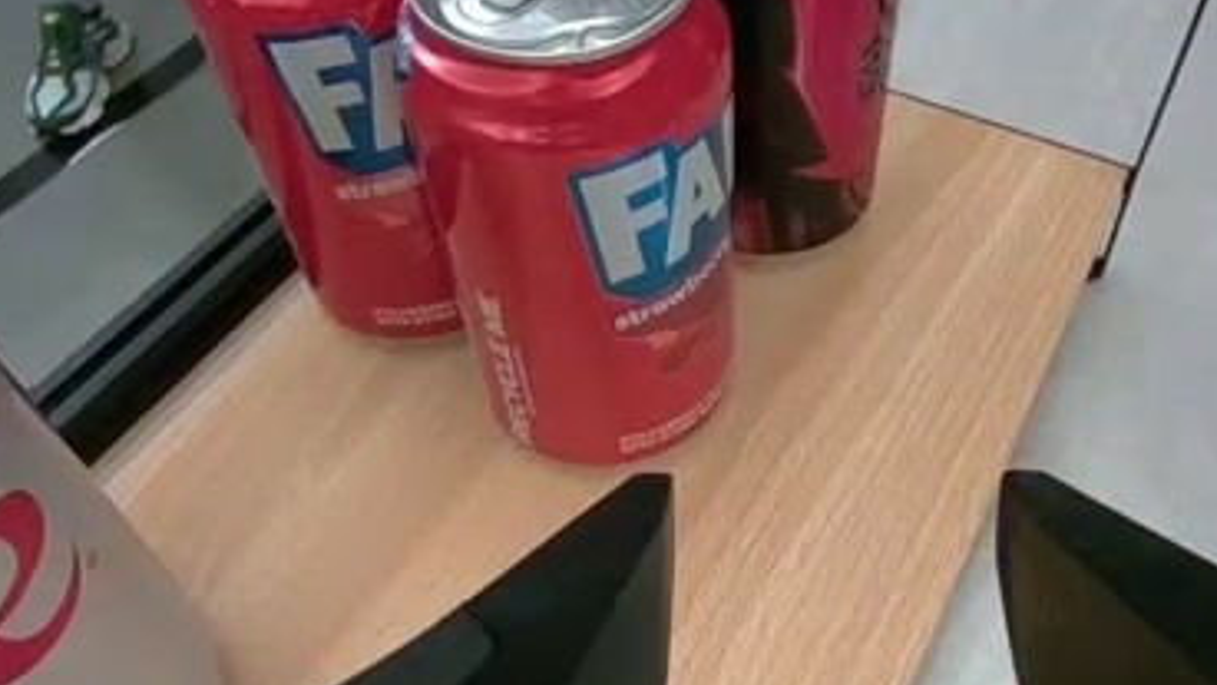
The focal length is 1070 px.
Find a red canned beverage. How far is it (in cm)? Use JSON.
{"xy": [563, 14], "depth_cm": 18.2}
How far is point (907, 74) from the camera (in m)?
0.440
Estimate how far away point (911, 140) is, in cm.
34.5
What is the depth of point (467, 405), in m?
0.276
